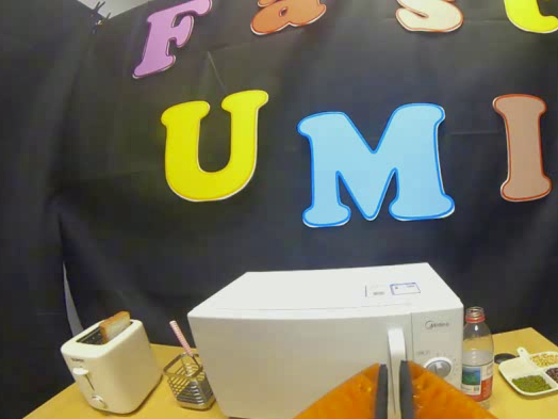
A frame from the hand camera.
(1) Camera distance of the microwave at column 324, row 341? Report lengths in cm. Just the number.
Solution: 43.6
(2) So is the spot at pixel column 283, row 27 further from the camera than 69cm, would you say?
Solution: yes
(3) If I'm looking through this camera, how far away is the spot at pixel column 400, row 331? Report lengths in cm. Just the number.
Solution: 40.6
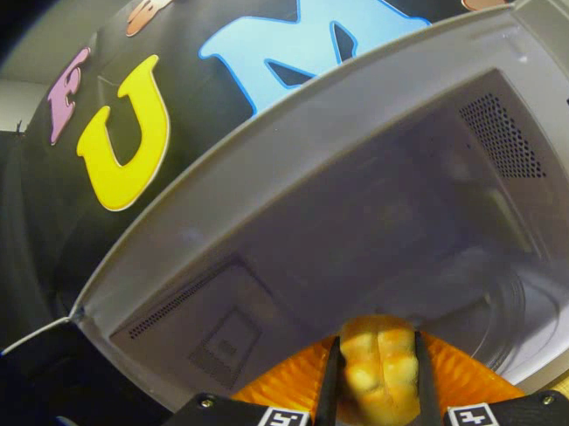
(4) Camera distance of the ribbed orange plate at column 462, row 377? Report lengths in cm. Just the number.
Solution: 7.2
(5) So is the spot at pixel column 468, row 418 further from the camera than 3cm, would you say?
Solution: yes
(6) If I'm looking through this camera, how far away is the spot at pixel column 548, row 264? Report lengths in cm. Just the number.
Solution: 13.1
